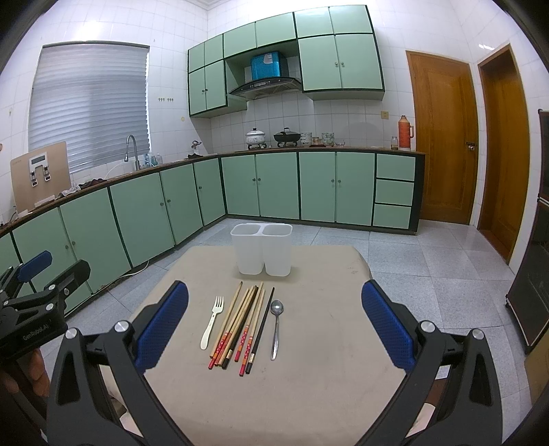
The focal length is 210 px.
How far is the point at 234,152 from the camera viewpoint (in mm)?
2245

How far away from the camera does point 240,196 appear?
238.9 cm

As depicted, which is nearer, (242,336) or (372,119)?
(242,336)

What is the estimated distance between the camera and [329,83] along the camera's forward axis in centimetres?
162.1

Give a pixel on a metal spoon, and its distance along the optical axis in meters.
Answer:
(276, 326), 0.383 meters

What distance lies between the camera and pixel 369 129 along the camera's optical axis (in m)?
2.017

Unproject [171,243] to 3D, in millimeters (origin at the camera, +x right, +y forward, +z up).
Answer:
(-945, 1758, -168)

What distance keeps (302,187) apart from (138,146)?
1.816 meters

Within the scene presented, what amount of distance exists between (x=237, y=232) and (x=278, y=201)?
5.540 ft

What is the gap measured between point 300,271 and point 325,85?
185.4 centimetres

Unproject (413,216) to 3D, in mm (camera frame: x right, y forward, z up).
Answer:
(1292, 1665, 71)

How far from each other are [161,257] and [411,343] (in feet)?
6.583

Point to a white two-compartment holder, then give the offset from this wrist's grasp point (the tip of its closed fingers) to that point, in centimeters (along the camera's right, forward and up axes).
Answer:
(262, 248), offset (-3.4, 40.1, -2.5)

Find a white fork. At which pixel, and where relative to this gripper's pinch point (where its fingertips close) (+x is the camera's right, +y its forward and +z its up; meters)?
(212,322), offset (-0.132, 0.263, -0.168)

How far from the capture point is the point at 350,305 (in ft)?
1.369

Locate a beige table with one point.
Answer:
(326, 377)

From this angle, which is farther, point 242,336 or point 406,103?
point 406,103

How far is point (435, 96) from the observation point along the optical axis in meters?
1.505

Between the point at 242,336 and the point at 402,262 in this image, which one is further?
the point at 402,262

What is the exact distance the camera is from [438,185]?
188.2cm

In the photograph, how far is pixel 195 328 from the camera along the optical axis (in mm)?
379
